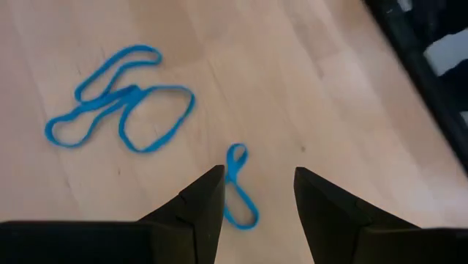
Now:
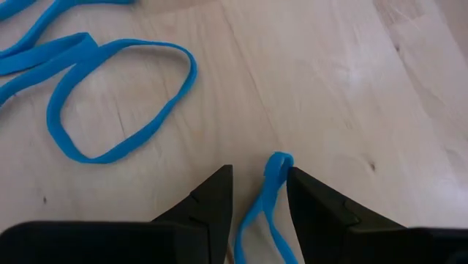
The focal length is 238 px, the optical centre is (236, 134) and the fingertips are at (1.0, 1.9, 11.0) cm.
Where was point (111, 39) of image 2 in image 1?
[147, 86]
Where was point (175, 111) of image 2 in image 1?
[184, 123]
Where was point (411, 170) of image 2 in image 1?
[329, 149]
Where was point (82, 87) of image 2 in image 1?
[133, 112]
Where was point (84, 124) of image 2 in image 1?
[136, 132]
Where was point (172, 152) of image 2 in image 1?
[183, 147]
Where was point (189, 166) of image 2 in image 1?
[193, 155]
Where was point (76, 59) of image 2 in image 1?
[130, 98]
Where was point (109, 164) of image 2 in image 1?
[149, 153]
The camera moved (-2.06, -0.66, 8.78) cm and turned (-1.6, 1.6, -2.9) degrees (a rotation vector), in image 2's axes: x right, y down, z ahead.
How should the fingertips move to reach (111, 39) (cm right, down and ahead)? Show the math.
Same point in image 1: (147, 86)
Lens distortion: small
With the camera's turn undone = (147, 86) rotated by (1.6, -1.6, 2.9) degrees = (142, 74)
Parallax in y = 74 - 39 = 35 px
Pixels from centre = 74 - 134 = -60 px
Depth = (focal length * move down - pixels from centre * move ahead) / parallax = (238 * (-0.66) - (-60) * 8.78) / 35 = (-157.08 - (-526.8)) / 35 = 369.72 / 35 = 10.6 cm
Right of the camera = (x - centre x) * depth / focal length = (111 - 236) * 10.6 / 238 = -5.6 cm
Down from the camera = (y - centre y) * depth / focal length = (39 - 134) * 10.6 / 238 = -4.2 cm
From the fingertips = (right, down, depth) - fingertips = (-5.6, -4.2, 10.6) - (1.0, 1.9, 11.0) = (-6.6, -6.1, -0.4) cm
Between the fingers? no
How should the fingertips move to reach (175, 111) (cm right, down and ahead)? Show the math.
Same point in image 1: (184, 123)
Lens distortion: small
With the camera's turn undone = (184, 123) rotated by (1.6, -1.6, 2.9) degrees = (178, 113)
Parallax in x = 178 - 175 = 3 px, too small to triangulate
Depth by eye: about 11.0 cm
Right of the camera = (x - centre x) * depth / focal length = (175 - 236) * 11.0 / 238 = -2.8 cm
Down from the camera = (y - centre y) * depth / focal length = (111 - 134) * 11.0 / 238 = -1.1 cm
From the fingertips = (right, down, depth) - fingertips = (-2.8, -1.1, 11.0) - (1.0, 1.9, 11.0) = (-3.8, -3.0, 0.0) cm
Between the fingers? no
